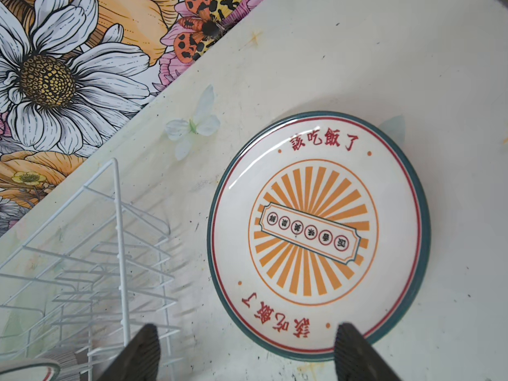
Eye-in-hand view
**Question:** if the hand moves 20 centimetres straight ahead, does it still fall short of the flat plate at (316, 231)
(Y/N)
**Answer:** N

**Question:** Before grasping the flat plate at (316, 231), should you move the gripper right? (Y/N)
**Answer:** Y

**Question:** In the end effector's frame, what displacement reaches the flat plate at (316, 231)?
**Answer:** right: 6.5 centimetres, down: 6.1 centimetres, forward: 13.8 centimetres

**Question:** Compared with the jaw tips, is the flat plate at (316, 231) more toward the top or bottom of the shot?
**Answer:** top

